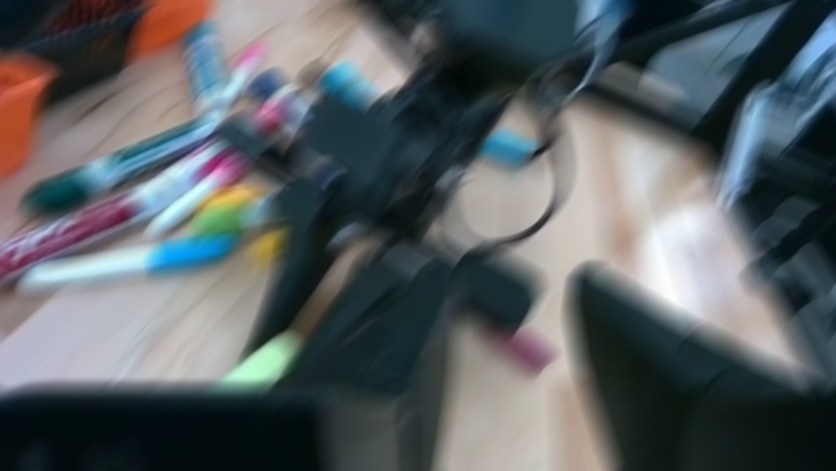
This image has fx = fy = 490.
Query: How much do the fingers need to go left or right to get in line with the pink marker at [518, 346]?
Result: right: 1.7 centimetres
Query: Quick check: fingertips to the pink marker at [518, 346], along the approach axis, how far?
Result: around 15.4 centimetres
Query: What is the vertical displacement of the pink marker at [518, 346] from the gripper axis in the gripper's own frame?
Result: down: 12.6 centimetres
